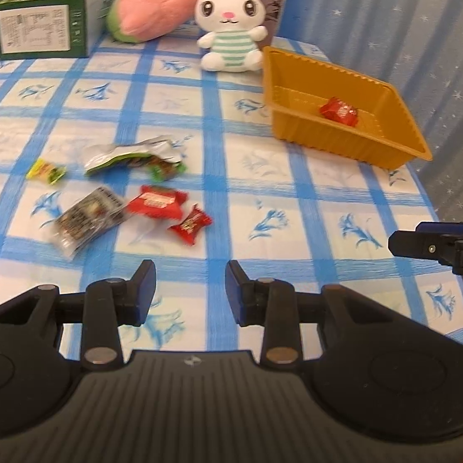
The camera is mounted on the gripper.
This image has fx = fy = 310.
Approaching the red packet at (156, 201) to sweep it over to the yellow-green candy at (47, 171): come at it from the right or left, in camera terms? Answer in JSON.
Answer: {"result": "right"}
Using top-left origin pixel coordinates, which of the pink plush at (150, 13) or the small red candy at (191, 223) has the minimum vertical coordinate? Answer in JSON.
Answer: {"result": "the pink plush"}
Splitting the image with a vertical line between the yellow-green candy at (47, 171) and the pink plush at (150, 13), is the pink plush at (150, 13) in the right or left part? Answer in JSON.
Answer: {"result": "right"}
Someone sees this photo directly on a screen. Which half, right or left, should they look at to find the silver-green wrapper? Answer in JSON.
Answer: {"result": "left"}
